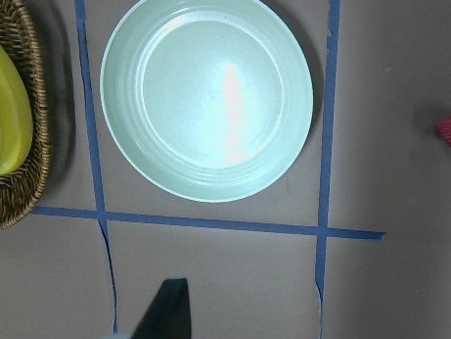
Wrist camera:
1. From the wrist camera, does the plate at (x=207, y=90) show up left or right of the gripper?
Left.
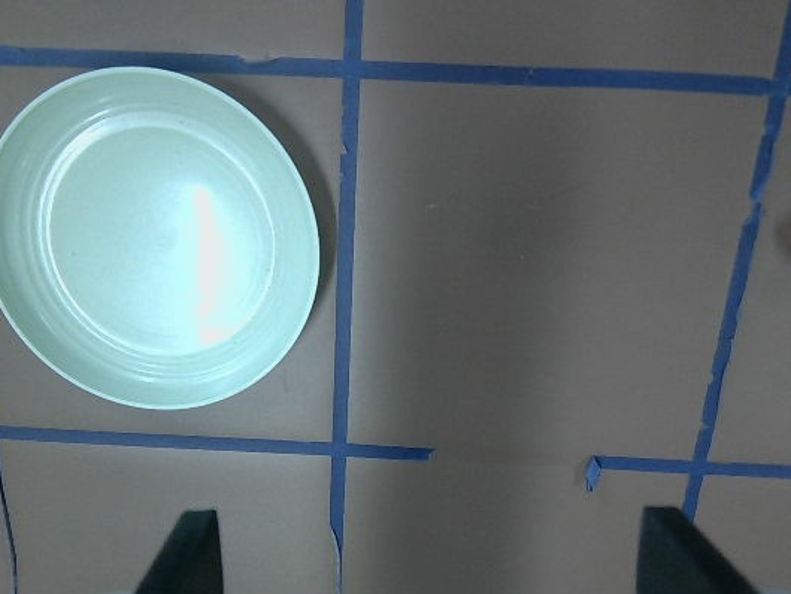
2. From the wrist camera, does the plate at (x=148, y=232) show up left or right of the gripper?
Left.
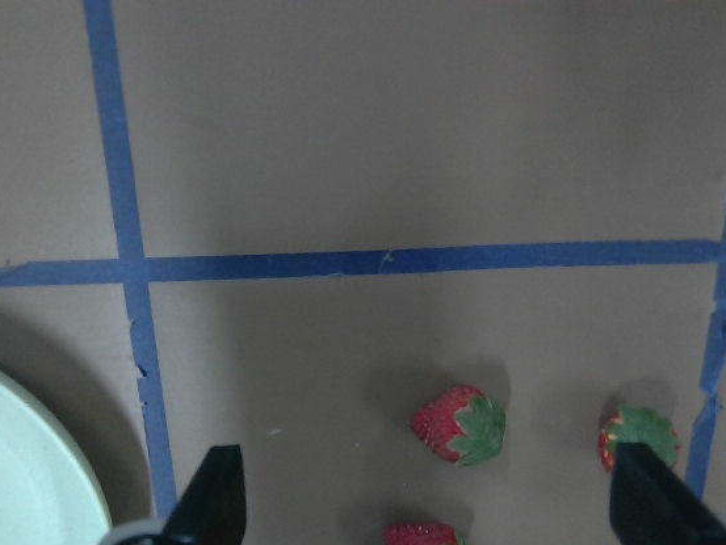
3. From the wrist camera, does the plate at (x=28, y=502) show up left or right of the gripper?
Left.
